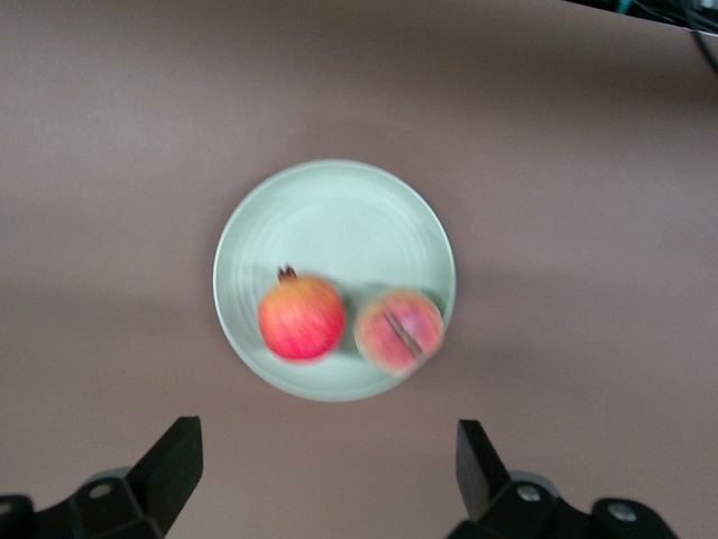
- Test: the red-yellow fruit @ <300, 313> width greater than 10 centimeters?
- No
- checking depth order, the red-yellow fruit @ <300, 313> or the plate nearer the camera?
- The red-yellow fruit
